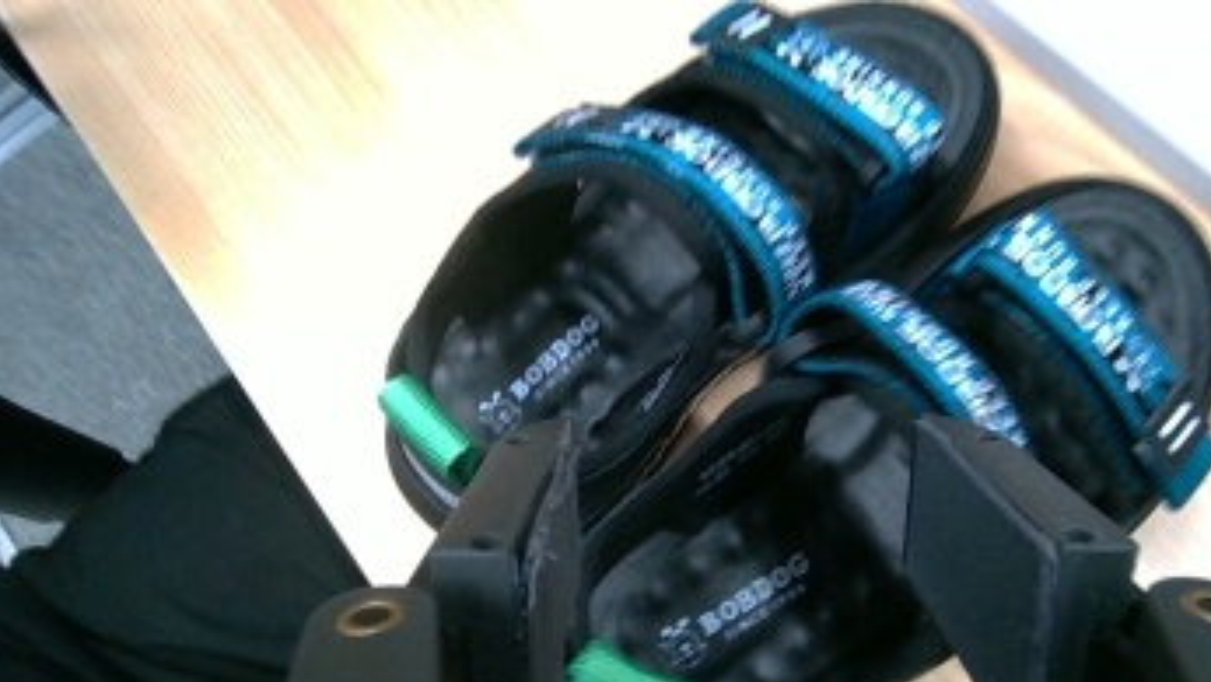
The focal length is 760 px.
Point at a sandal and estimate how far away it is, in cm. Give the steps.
Pixel: (701, 201)
Opposite edges: (563, 117), (757, 351)
Size in the image = √((757 - 563)² + (351 - 117)²) = 304 px
Actual size ≈ 6.4 cm
Distance = focal length × actual size / size in the image = 760 × 6.4 / 304 = 16.0 cm
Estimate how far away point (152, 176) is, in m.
0.260
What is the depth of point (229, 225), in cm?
25.2
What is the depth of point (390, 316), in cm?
23.8
